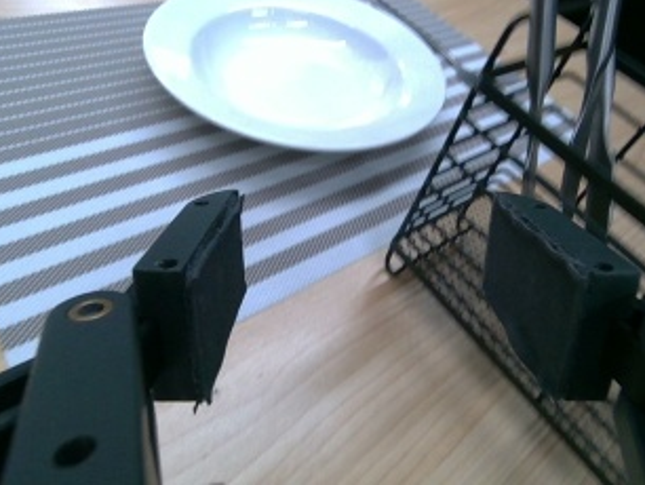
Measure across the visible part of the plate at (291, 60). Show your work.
Real span ≈ 20.4 cm
Edge pixels: (147, 28), (443, 102)
Apparent span = √((443 − 147)² + (102 − 28)²) = 305 px
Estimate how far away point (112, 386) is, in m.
0.06
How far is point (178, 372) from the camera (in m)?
0.08
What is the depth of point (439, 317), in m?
0.24
